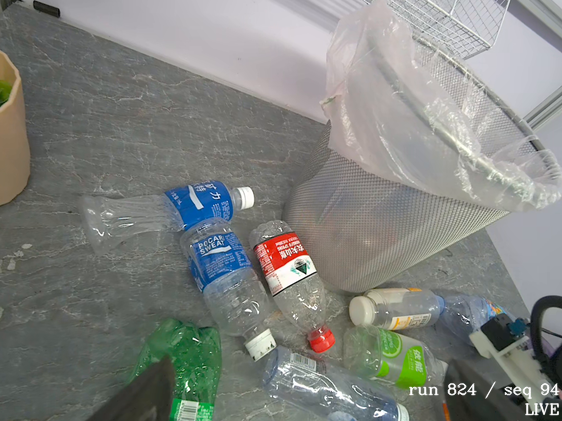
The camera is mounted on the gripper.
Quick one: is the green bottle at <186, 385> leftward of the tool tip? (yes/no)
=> Yes.
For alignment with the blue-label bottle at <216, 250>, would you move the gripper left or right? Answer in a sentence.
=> The lateral correction needed for the blue-label bottle at <216, 250> is to the left.
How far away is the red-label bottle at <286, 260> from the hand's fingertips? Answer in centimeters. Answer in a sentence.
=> The distance separating the red-label bottle at <286, 260> from the fingertips is 27.5 centimeters.
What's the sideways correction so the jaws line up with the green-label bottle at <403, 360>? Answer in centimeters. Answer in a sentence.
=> The sideways correction needed to align the end effector with the green-label bottle at <403, 360> is 13.6 centimeters to the right.
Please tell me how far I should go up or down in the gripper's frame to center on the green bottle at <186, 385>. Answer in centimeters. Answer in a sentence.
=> In the tool frame, the up-or-down offset from the tool line to the green bottle at <186, 385> is 17.0 centimeters down.
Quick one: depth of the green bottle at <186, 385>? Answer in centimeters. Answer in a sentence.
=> The distance from the camera to the green bottle at <186, 385> is 27.4 centimeters.
